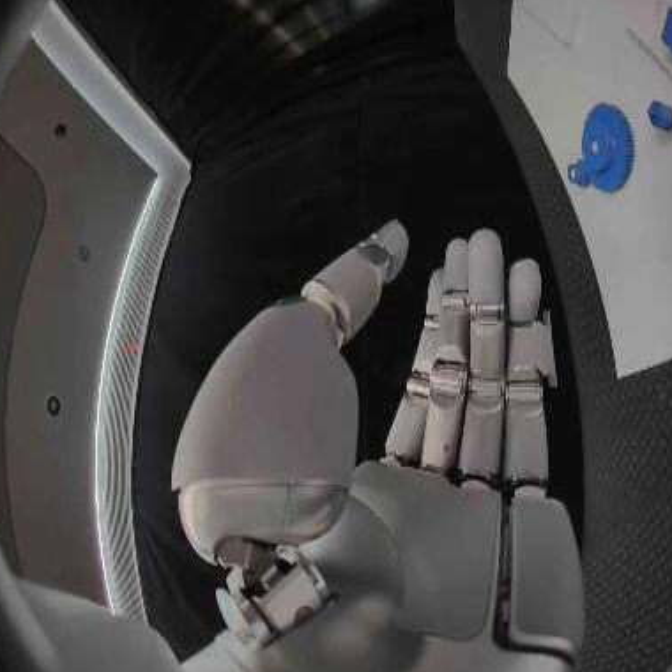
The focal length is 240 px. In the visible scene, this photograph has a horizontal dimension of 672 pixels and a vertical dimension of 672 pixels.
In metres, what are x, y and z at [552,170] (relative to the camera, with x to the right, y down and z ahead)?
(0.258, -0.164, 0.187)

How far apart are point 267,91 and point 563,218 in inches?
63.81

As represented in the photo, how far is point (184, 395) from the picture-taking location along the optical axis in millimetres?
998

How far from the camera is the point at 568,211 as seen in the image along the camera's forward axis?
0.569 ft

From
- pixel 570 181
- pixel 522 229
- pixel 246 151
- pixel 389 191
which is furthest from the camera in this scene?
pixel 246 151

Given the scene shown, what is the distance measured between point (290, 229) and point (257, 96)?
3.183ft

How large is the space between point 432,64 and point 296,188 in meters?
0.82

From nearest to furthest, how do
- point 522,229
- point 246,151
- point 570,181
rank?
point 570,181, point 522,229, point 246,151

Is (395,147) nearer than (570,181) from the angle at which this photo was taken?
No

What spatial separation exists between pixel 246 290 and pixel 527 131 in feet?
3.12

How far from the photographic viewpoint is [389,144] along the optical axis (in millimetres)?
785

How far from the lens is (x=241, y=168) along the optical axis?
3.901 feet

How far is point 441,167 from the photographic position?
26.44 inches

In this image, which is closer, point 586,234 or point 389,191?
point 586,234

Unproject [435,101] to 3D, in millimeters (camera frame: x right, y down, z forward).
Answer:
(377, -767, 739)

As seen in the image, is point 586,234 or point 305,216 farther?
point 305,216

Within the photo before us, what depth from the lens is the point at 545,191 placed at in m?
0.22

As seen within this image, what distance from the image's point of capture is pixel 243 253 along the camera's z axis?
992 millimetres

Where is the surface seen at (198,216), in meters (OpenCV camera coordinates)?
(-0.849, -0.562, 1.288)

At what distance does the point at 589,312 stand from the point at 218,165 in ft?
5.92

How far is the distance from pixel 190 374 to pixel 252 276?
469 mm

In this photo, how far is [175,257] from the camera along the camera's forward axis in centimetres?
131.4

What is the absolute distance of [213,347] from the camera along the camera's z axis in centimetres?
96.0
